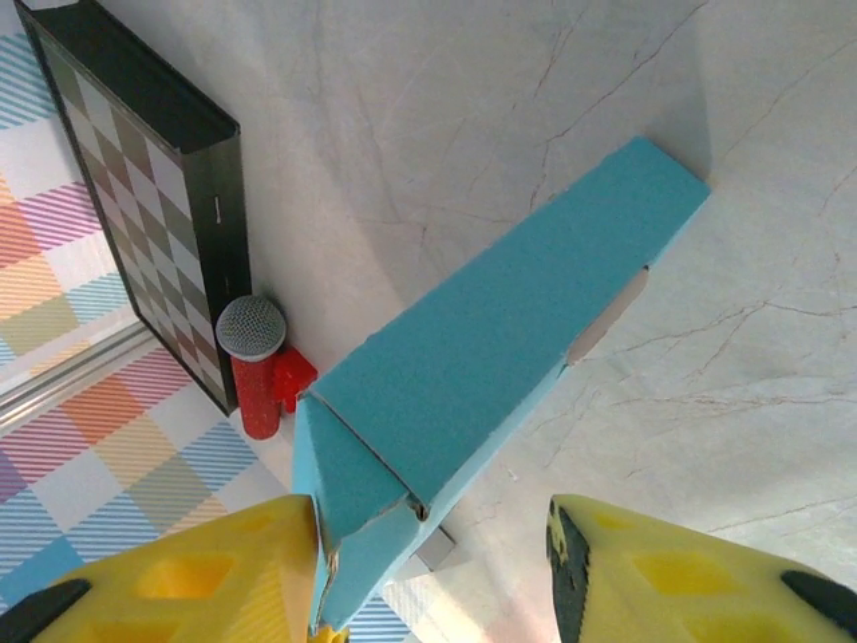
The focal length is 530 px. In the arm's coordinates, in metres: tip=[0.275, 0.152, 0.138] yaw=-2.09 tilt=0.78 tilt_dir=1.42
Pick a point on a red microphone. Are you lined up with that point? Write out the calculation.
Red microphone: at (251, 324)
Going straight down, the gripper lands at: (446, 505)
Offset right in the picture: about -0.270 m
Offset up in the picture: about -0.170 m, ignoring height (the point only appears above the landing spot because of the viewpoint)
Picture right, in the arm's axes = (cos(yaw), sin(yaw)) = (cos(-2.09), sin(-2.09)) = (-0.496, -0.868)
Picture up, in the arm's axes = (-sin(yaw), cos(yaw)) = (0.868, -0.496)
Move = offset right * picture right + offset up * picture up = -0.270 * (-0.496, -0.868) + (-0.170) * (0.868, -0.496) = (-0.014, 0.319) m
Goal = tip + move = (0.275, 0.152) + (-0.014, 0.319) = (0.261, 0.471) m
Length of the move = sqrt((-0.014)^2 + 0.319^2) = 0.319 m
Lined up (within 0.02 m)? 0.319 >= 0.02, so no
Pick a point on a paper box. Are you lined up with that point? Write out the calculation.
Paper box: at (397, 429)
Going straight down, the gripper lands at: (446, 505)
Offset right in the picture: about -0.015 m
Offset up in the picture: about 0.008 m
Picture right, in the arm's axes = (cos(yaw), sin(yaw)) = (cos(-2.09), sin(-2.09)) = (-0.496, -0.868)
Picture up, in the arm's axes = (-sin(yaw), cos(yaw)) = (0.868, -0.496)
Move = offset right * picture right + offset up * picture up = -0.015 * (-0.496, -0.868) + 0.008 * (0.868, -0.496) = (0.014, 0.009) m
Goal = tip + move = (0.275, 0.152) + (0.014, 0.009) = (0.289, 0.161) m
Length of the move = sqrt(0.014^2 + 0.009^2) = 0.017 m
Lined up (within 0.02 m)? 0.017 < 0.02, so yes
